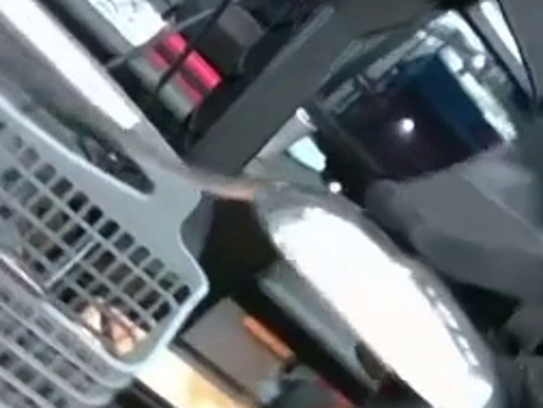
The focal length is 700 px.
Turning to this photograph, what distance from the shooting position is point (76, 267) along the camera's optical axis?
43.2cm

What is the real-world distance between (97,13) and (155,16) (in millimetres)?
191

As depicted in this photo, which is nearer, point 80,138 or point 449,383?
point 449,383

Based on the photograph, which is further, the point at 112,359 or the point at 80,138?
the point at 80,138

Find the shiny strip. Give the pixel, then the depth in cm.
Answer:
(421, 370), 8.8 cm

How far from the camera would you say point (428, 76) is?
3272mm

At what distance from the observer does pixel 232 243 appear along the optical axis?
0.859 m

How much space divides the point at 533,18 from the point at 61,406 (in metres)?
0.299

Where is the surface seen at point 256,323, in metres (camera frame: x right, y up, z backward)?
(-0.016, -0.149, -0.877)

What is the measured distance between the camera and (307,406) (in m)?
1.515

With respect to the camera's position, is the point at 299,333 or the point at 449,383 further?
the point at 299,333

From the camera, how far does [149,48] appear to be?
2.615 feet

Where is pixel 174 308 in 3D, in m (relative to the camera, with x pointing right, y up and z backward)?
(-0.054, -0.062, -0.423)

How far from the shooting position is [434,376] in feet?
0.282

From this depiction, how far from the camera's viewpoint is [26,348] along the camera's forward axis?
358mm

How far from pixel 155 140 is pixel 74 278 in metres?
0.094

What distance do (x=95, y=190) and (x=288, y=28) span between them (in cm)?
15.2

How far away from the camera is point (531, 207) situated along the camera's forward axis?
5.95 inches
